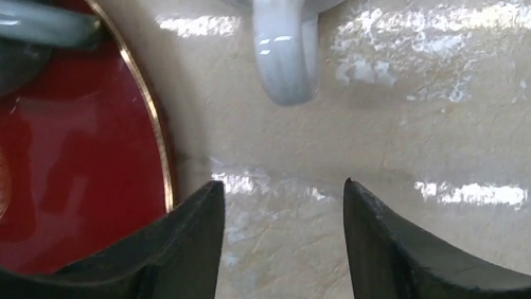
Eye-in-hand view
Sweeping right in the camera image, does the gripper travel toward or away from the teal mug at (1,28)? Away from.
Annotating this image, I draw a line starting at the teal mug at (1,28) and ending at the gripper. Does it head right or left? Right.
